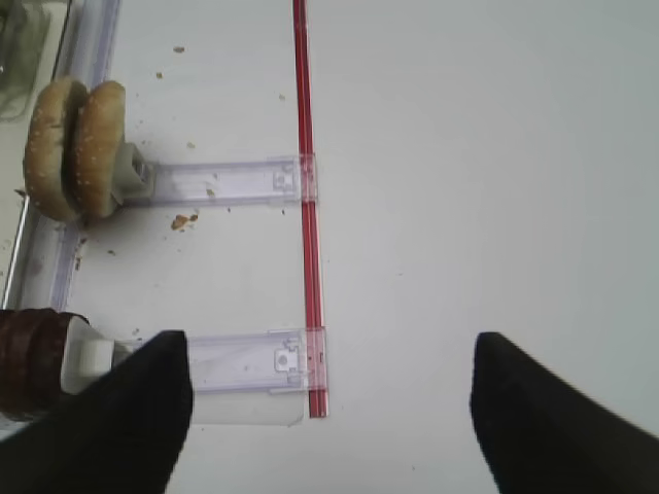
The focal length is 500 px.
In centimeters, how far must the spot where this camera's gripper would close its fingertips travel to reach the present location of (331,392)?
20.1

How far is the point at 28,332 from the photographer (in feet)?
0.839

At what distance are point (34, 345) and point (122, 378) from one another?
0.650 ft

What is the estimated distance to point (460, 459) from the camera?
296 millimetres

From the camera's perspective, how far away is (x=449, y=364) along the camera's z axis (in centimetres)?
31.9

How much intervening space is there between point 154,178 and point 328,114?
0.465 ft

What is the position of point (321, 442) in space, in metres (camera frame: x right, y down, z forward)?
(-0.006, 0.124, 0.298)

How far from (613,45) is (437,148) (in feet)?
0.636

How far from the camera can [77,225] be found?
1.158 feet

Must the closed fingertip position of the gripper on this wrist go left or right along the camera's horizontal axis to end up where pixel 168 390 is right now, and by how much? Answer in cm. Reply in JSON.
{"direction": "left", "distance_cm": 3.4}

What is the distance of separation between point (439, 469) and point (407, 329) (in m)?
0.083

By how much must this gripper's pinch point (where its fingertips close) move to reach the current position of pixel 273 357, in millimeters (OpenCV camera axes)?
(-37, 46, 198)

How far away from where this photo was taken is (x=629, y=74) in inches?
16.68

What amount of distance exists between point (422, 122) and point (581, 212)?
135 mm

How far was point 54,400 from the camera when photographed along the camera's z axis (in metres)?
0.252

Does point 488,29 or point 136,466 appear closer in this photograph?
point 136,466

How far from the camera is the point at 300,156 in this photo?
15.04 inches

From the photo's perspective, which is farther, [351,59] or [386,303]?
[351,59]

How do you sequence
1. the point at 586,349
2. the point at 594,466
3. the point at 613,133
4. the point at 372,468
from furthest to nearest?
the point at 613,133
the point at 586,349
the point at 372,468
the point at 594,466

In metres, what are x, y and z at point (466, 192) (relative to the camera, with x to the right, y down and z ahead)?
(0.099, -0.029, 0.372)

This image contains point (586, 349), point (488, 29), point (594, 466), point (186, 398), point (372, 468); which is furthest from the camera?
point (488, 29)

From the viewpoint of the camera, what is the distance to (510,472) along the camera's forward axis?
0.099 m

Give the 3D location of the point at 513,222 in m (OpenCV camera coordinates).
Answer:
(0.130, -0.006, 0.362)

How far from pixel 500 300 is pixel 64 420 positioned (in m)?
0.301

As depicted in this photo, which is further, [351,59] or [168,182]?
[351,59]

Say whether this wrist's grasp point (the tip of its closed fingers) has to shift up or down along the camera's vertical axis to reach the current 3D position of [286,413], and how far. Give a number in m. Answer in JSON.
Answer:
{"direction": "down", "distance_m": 0.076}

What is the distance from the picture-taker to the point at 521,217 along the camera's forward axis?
0.364 meters
